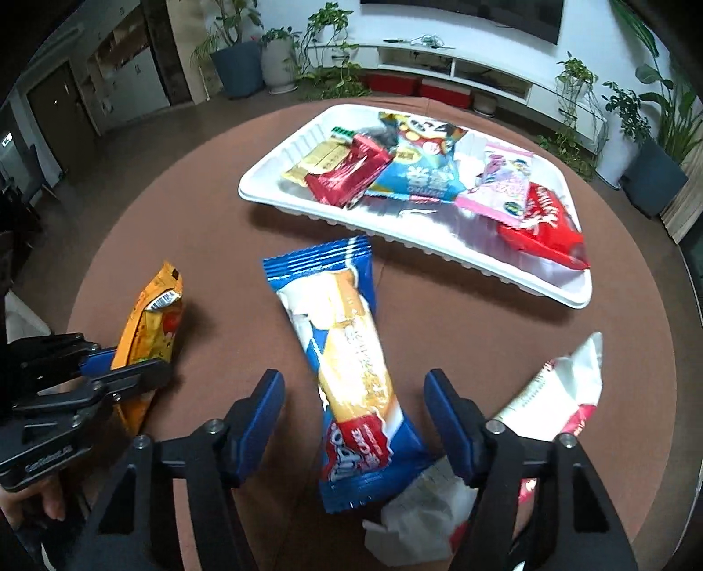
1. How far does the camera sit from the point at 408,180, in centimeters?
about 16.1 centimetres
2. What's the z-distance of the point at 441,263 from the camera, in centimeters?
about 16.4 centimetres
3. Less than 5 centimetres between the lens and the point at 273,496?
no
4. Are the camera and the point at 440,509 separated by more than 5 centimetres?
yes
